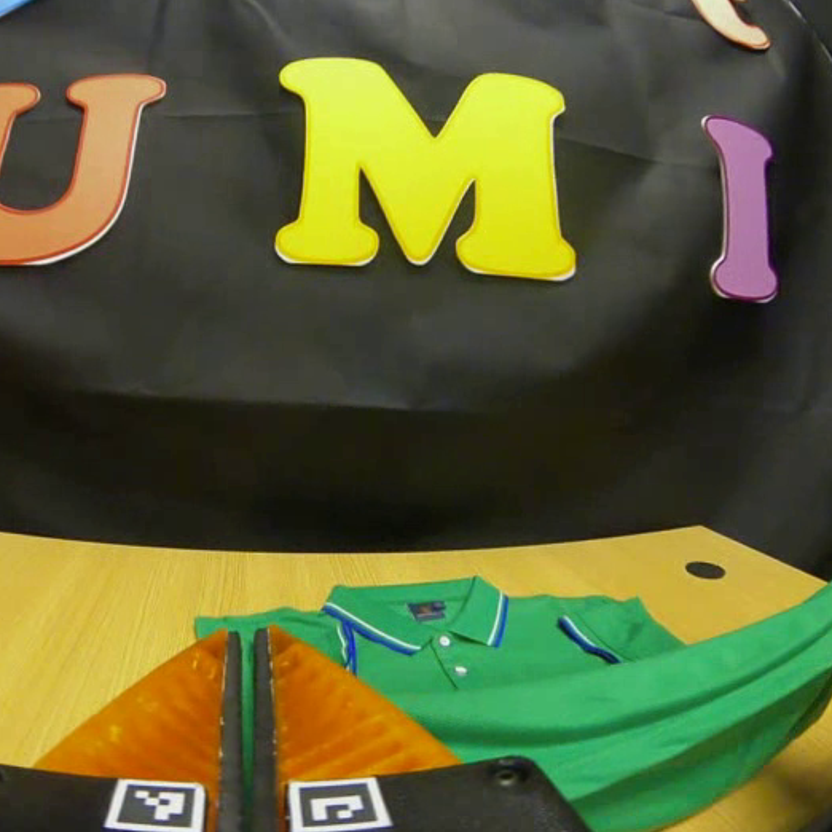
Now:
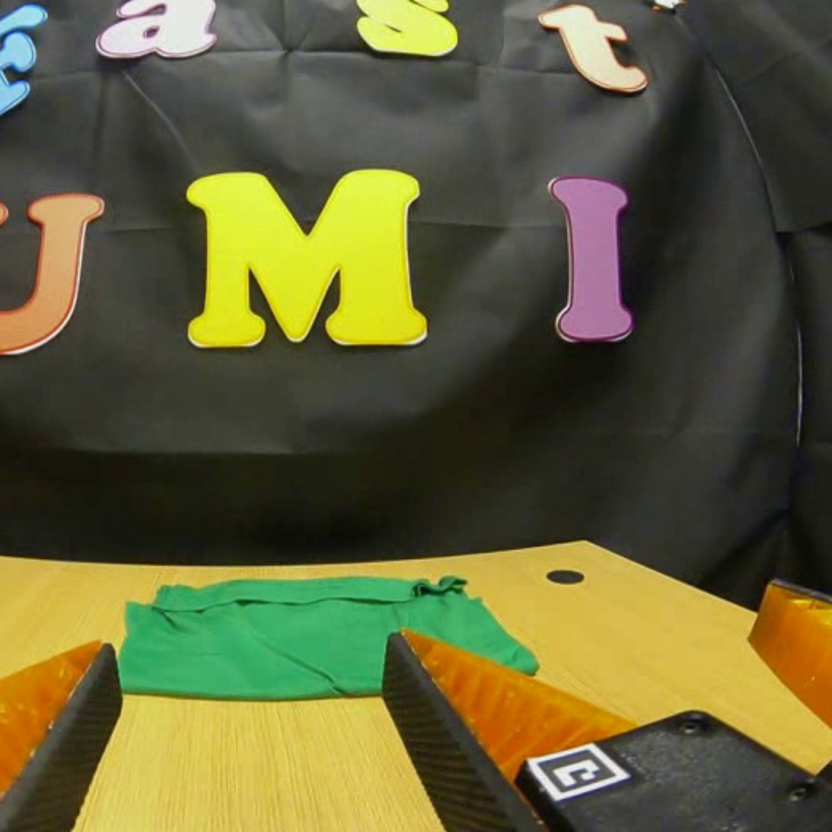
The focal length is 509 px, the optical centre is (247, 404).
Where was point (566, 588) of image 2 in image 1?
[712, 585]
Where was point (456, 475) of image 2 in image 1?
[591, 448]
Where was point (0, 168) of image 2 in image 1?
[34, 49]
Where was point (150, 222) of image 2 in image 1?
[228, 108]
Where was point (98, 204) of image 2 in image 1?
[158, 86]
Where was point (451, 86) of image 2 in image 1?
[581, 10]
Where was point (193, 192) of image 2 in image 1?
[288, 75]
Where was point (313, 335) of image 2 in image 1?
[439, 258]
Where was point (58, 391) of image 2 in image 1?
[94, 314]
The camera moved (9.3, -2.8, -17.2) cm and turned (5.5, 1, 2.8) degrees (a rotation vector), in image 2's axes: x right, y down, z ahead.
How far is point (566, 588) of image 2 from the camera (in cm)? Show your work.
Match in image 1: (712, 585)
Lens distortion: too large to triangulate
Estimated depth ≈ 47.2 cm
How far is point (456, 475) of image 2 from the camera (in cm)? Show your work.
Match in image 1: (591, 448)
Lens distortion: too large to triangulate
Estimated depth ≈ 64.8 cm
